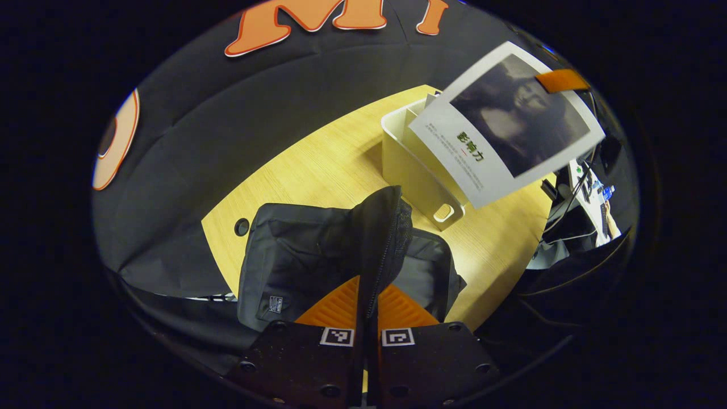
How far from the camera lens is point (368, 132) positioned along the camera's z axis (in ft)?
1.72

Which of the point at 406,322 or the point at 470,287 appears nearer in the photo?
the point at 406,322

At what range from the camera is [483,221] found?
0.40m

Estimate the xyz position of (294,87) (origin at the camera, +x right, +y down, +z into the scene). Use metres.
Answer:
(-0.157, -0.317, 0.312)

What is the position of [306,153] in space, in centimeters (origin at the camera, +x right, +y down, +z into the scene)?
(-16.8, -19.0, 51.3)

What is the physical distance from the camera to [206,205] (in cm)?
42.6

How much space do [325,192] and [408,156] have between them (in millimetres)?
247

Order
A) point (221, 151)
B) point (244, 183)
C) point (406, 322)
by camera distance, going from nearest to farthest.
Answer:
point (406, 322) → point (221, 151) → point (244, 183)

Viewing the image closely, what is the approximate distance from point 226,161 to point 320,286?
0.42 meters

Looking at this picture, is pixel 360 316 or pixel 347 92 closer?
pixel 360 316

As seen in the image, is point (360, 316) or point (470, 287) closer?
point (360, 316)

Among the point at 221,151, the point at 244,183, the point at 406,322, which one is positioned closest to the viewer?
the point at 406,322

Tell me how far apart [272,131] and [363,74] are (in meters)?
0.32

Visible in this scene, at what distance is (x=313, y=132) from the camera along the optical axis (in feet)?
1.75

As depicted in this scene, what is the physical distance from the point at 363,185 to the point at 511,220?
17.55 inches

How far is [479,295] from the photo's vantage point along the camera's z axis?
33.4 centimetres

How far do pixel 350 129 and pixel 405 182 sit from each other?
30.3cm

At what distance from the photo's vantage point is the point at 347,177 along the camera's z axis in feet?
1.55

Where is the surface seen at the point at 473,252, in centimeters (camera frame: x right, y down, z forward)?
(27.6, 12.4, 37.6)

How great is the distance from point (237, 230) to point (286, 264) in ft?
0.88

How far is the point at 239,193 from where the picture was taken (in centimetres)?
48.4

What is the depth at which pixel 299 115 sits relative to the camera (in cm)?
41.2

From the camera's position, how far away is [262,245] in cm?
31.5
